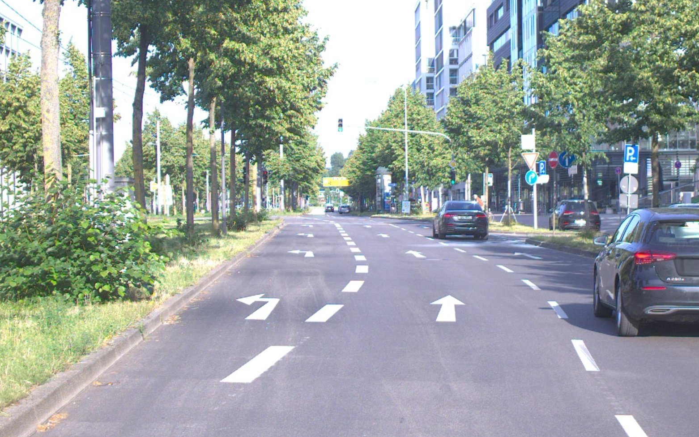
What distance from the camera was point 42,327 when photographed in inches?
595

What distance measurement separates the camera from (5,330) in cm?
1536

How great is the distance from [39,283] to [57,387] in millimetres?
7674

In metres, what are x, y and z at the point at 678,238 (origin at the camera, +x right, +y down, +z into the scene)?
(3.47, 0.21, 16.20)

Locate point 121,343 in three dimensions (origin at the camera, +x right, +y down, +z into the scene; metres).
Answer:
(-2.09, 1.14, 14.06)

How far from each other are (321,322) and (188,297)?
9.59ft

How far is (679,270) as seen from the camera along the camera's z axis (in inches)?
633

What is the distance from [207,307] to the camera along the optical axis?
21.0 m

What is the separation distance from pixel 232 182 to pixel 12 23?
13482 millimetres

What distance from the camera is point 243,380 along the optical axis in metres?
13.0

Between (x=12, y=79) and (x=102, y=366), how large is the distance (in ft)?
158

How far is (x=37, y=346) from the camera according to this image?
13.8 metres

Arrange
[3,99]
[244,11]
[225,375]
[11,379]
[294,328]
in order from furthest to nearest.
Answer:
[3,99], [244,11], [294,328], [225,375], [11,379]

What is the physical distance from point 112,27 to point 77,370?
41.6 ft

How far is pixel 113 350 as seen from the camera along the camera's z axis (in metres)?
13.9

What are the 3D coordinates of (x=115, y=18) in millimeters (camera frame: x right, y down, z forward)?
(-3669, -3110, 24018)

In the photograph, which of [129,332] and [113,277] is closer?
[129,332]

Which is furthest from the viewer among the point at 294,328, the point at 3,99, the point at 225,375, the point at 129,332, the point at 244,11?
the point at 3,99

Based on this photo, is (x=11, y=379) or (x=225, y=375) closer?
(x=11, y=379)

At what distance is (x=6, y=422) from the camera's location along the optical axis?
9.50 m

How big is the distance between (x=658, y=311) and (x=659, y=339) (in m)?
1.12

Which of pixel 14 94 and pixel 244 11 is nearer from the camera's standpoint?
pixel 244 11

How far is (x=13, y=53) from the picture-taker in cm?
5751
